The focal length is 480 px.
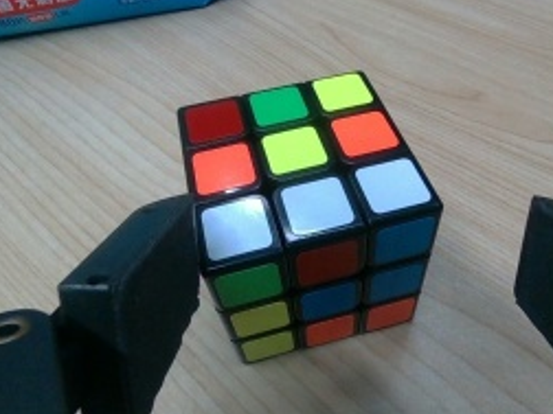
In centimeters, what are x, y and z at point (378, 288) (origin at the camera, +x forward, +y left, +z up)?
(10.7, -2.3, -1.8)

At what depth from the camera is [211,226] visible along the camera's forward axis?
0.298 ft

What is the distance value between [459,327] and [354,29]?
17.3cm

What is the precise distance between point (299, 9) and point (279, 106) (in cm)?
18.2

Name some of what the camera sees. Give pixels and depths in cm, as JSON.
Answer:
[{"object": "puzzle cube", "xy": [308, 211], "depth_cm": 8.9}]

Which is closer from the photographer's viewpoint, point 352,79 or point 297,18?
point 352,79

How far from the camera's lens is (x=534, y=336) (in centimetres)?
14.0

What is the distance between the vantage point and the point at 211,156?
100 mm

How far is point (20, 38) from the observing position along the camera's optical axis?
10.94 inches

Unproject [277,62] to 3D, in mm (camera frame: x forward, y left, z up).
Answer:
(240, -1, 73)

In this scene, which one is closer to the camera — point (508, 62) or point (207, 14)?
point (508, 62)

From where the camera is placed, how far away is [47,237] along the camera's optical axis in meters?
0.184

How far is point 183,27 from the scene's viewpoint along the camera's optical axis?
27.0 centimetres

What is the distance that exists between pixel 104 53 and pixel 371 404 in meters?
0.221

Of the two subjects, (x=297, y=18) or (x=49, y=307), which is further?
(x=297, y=18)

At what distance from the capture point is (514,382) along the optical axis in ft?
0.433

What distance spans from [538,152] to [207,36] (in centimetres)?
17.7

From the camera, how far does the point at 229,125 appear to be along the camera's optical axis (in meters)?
0.108
